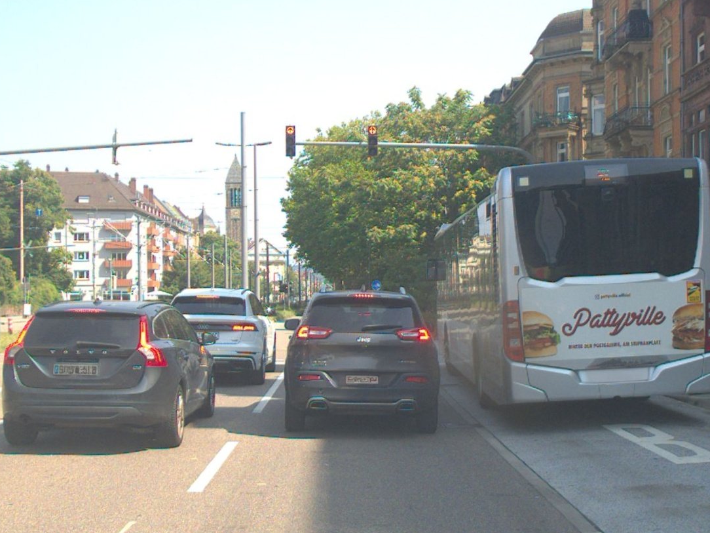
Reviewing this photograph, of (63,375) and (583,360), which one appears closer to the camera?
(63,375)

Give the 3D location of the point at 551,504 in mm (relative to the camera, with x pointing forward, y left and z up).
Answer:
(8101, -1515, -1747)

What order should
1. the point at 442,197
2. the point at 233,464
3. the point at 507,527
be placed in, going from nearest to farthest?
1. the point at 507,527
2. the point at 233,464
3. the point at 442,197

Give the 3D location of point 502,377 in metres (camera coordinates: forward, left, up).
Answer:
(12.42, -1.73, -1.25)

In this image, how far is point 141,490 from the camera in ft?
28.1

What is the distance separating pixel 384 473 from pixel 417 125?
61337mm

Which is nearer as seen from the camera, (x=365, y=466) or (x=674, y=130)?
(x=365, y=466)

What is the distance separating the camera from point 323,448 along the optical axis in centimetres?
1119

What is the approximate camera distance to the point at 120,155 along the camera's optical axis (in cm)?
2935

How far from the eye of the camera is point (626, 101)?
161ft

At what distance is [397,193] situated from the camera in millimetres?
72365

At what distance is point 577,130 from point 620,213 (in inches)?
2220

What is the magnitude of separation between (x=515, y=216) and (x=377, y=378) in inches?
93.8

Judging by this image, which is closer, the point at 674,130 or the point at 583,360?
the point at 583,360

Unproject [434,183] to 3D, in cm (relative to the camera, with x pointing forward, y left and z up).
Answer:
(6797, -512, 503)

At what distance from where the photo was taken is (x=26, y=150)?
29101mm

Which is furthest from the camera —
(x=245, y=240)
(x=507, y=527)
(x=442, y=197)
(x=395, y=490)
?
(x=442, y=197)

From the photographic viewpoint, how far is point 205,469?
9.67 m

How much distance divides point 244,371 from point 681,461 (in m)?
10.1

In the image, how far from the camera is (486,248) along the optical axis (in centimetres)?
1374

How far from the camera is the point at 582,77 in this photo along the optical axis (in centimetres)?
6679

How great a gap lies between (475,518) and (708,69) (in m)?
30.3

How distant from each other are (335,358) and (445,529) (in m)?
4.85
